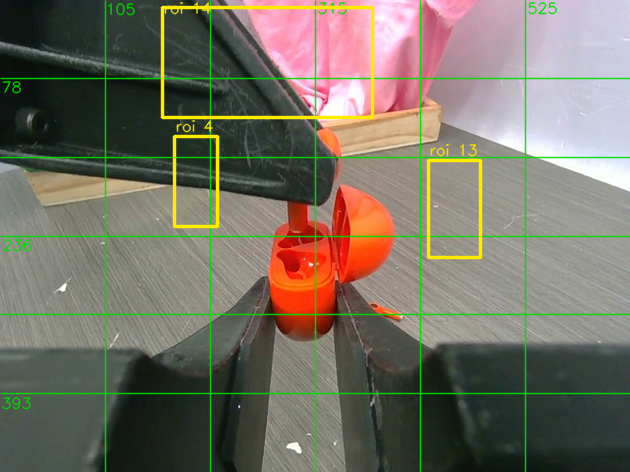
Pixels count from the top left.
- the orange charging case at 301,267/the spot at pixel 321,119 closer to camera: the orange charging case at 301,267
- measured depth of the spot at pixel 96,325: 34.0 centimeters
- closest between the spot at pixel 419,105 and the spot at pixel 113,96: the spot at pixel 113,96
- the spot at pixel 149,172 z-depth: 9.2 centimeters
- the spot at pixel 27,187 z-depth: 53.2 centimeters
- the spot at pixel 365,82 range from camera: 55.8 centimeters
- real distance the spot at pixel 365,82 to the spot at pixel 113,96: 52.2 centimeters
